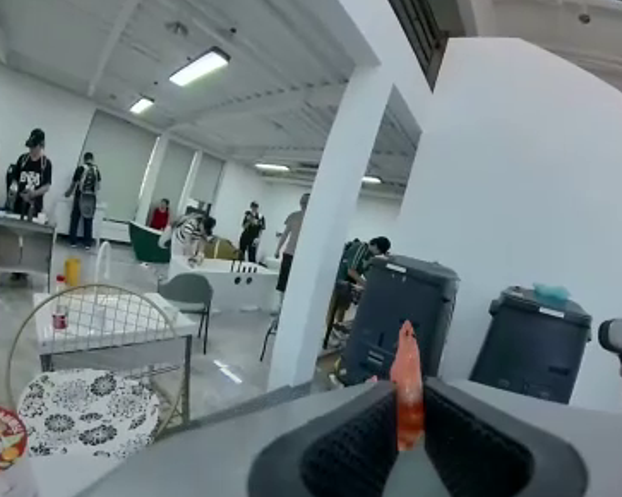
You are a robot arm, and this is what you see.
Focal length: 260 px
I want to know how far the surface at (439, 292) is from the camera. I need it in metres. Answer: 1.312
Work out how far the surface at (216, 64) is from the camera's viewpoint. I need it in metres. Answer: 2.021
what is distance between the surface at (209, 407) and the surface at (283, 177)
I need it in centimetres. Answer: 542.9
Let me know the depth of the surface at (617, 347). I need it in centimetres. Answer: 8.6
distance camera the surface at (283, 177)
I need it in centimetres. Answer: 637.6
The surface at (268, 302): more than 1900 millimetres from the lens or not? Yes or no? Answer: Yes.
